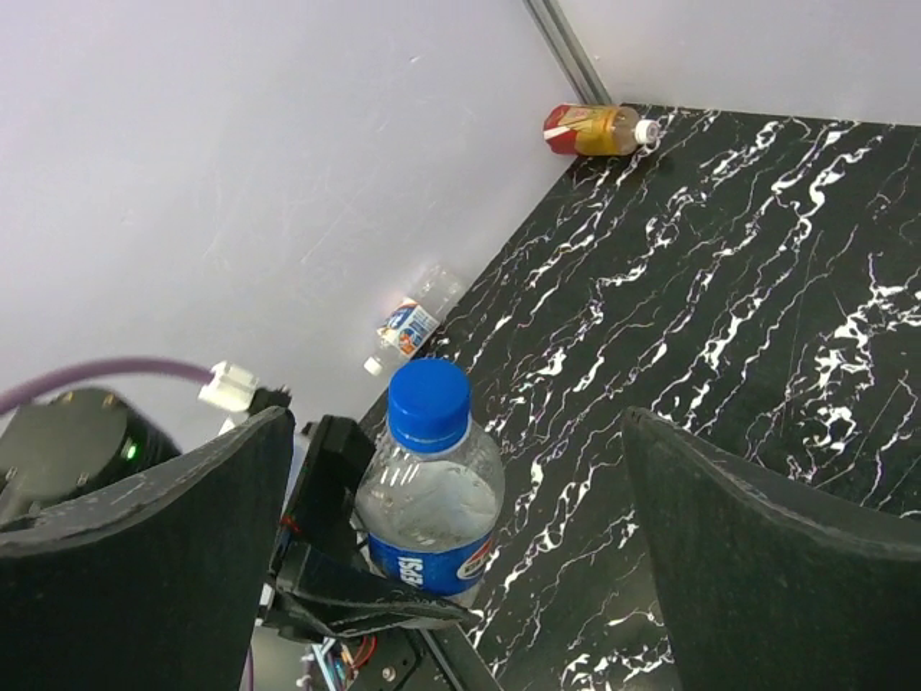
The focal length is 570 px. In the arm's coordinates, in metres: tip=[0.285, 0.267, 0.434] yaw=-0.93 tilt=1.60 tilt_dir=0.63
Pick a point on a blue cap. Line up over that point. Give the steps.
Blue cap: at (429, 389)
Where the gripper would land: below the picture
Error right in the picture ≈ -0.032 m
Error up in the picture ≈ 0.041 m
Picture right, in the arm's axes = (cos(yaw), sin(yaw)) = (cos(-0.93), sin(-0.93)) = (0.598, -0.802)
Picture up, in the arm's axes = (-sin(yaw), cos(yaw)) = (0.802, 0.598)
Move = error right × picture right + error up × picture up = -0.032 × (0.598, -0.802) + 0.041 × (0.802, 0.598) = (0.014, 0.050) m
New position = tip + move = (0.285, 0.267) + (0.014, 0.050) = (0.299, 0.317) m
Distance to move = √(0.014² + 0.050²) = 0.052 m
Already lined up (within 0.02 m)? 0.052 ≥ 0.02, so no
